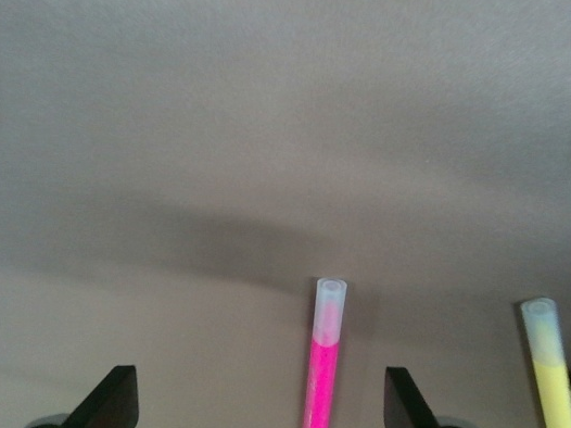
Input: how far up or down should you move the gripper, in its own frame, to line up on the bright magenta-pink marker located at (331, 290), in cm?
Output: Move 3.0 centimetres up.
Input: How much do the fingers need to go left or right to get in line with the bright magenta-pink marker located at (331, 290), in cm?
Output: From here, 3.2 centimetres to the right.
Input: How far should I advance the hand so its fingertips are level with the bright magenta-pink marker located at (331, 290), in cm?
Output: Roughly 5.2 centimetres ahead of the tips.
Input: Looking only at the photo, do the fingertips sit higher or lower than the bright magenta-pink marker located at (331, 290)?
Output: The fingertips are lower in the photo.
